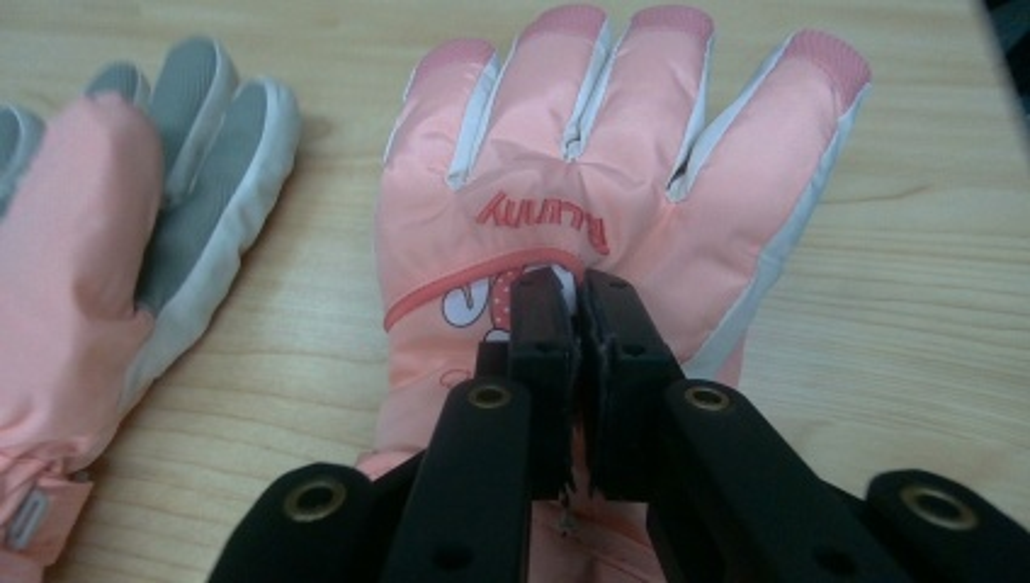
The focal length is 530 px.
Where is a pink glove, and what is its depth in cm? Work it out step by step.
Pixel: (559, 163)
Endpoints: (378, 231), (783, 258)
Size in pixels = sqrt((783 - 378)^2 + (258 - 231)^2) = 406 px
Real size: about 10.3 cm
Depth = focal length * real size / size in pixels = 530 * 10.3 / 406 = 13.4 cm
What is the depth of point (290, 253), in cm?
18.8
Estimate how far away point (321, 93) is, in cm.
22.3
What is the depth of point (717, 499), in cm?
5.6
